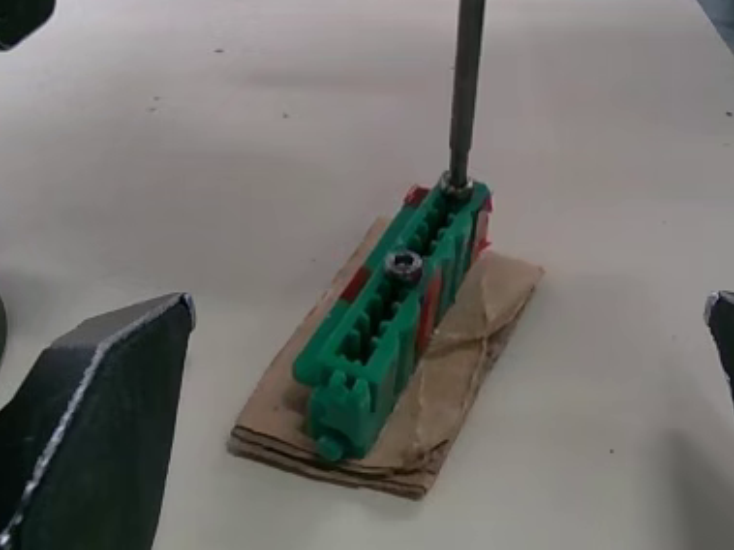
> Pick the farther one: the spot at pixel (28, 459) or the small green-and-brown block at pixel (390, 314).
Of the spot at pixel (28, 459) and the small green-and-brown block at pixel (390, 314), the more remote from the camera is the small green-and-brown block at pixel (390, 314).
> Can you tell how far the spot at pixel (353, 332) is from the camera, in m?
Relative to the camera, the spot at pixel (353, 332) sits at a depth of 0.102 metres.
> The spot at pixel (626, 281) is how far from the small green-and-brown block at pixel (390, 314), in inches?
The real-world distance between the small green-and-brown block at pixel (390, 314) and the spot at pixel (626, 281) is approximately 1.9 inches.
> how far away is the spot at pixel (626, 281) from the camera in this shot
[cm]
Looking through the camera, the spot at pixel (626, 281) is about 13.0 centimetres away.
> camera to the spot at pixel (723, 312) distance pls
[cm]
The spot at pixel (723, 312) sits 9.5 centimetres from the camera.
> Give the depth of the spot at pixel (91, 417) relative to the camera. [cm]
Relative to the camera, the spot at pixel (91, 417) sits at a depth of 6.8 centimetres.
